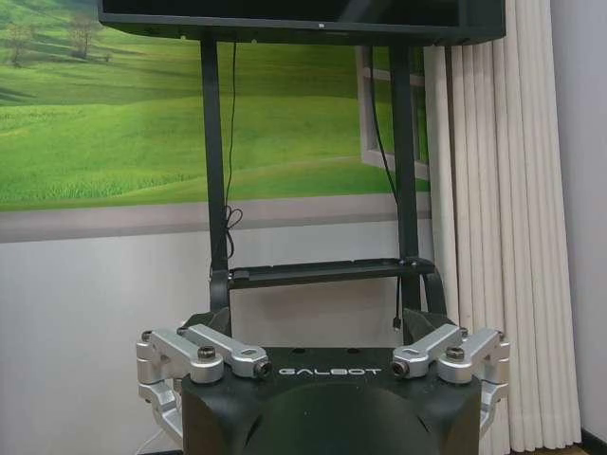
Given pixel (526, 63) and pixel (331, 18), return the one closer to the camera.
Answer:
pixel (331, 18)
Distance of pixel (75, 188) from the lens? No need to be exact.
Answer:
about 32in
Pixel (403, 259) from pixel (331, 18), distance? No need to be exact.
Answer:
about 22in
